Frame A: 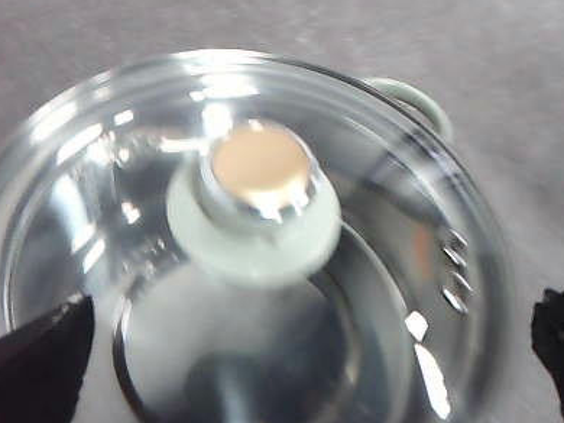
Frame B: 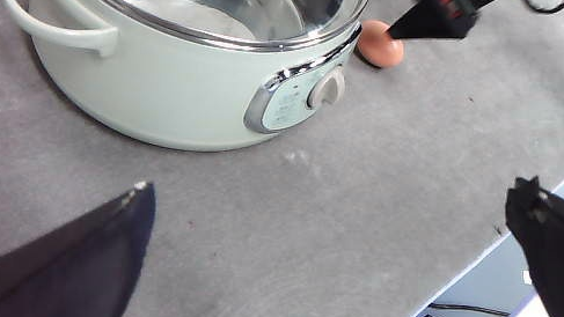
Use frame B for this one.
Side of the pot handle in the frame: left.
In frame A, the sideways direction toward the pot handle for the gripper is right.
